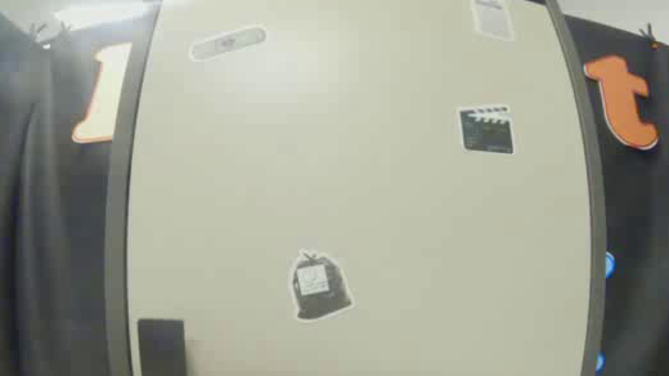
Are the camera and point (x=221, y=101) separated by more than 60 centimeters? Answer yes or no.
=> no
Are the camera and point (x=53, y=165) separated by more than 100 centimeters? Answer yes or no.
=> no
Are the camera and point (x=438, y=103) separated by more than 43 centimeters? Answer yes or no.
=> no
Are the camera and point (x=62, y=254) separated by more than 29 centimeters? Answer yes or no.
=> yes
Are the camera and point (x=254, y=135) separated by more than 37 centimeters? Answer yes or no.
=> no
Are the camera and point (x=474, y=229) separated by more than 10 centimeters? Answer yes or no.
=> yes
